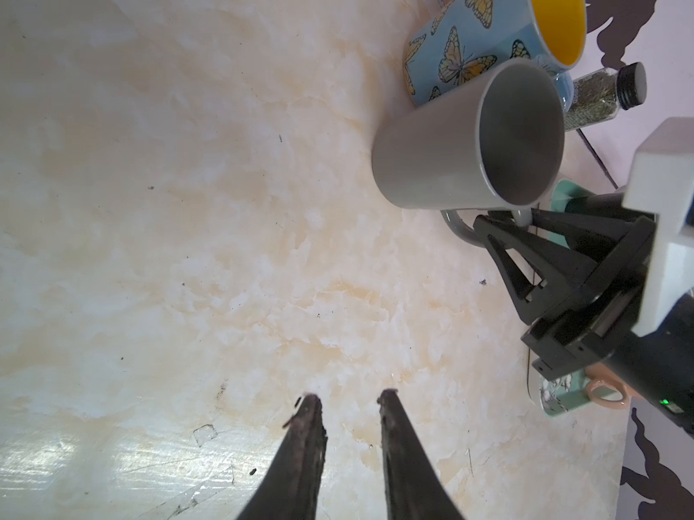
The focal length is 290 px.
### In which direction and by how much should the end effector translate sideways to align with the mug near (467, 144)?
2.8 inches right

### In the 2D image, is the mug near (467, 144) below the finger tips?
no

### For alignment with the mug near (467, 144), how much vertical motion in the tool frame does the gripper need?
2.5 inches up

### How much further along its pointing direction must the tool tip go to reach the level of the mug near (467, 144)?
4.4 inches

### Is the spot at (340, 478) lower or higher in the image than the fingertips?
lower

